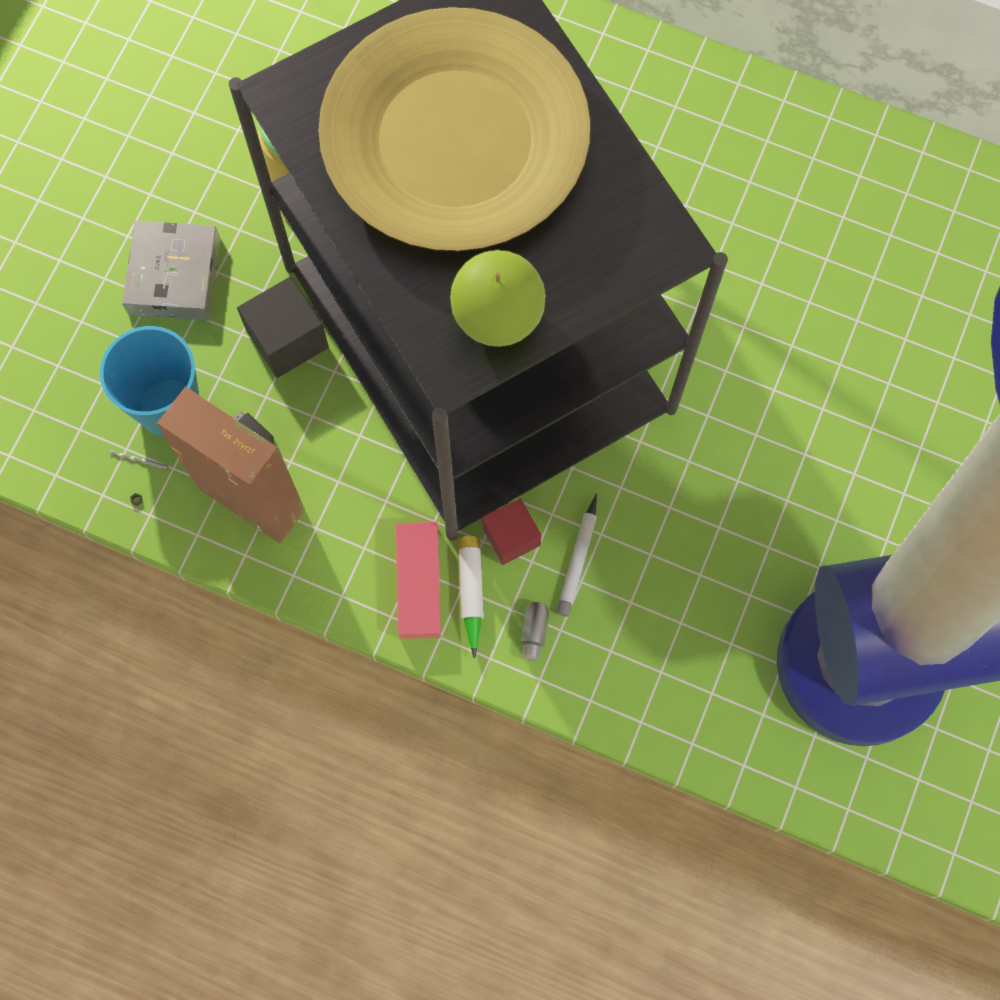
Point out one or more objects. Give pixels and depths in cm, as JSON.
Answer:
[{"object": "block", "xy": [511, 531], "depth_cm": 133.2}]

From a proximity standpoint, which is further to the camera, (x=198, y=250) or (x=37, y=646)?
(x=37, y=646)

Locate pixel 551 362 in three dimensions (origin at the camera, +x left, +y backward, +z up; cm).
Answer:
(-4.1, -124.2, 11.0)

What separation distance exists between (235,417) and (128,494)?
0.381ft

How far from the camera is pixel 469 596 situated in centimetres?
133.6

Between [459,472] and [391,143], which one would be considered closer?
[391,143]

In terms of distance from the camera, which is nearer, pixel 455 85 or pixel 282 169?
pixel 455 85

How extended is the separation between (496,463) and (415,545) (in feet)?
0.352

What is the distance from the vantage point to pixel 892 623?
3.554ft

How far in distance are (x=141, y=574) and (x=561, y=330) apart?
1.087 metres

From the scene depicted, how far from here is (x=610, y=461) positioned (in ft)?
4.558

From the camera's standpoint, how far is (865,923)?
6.234ft

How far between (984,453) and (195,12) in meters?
0.977

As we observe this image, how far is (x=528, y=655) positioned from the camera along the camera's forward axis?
4.339 feet

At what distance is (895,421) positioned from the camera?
4.595 feet

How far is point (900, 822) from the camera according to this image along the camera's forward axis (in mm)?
1302

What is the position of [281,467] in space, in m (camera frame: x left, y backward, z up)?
(0.174, -1.241, 0.026)

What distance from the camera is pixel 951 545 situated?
93.0 cm
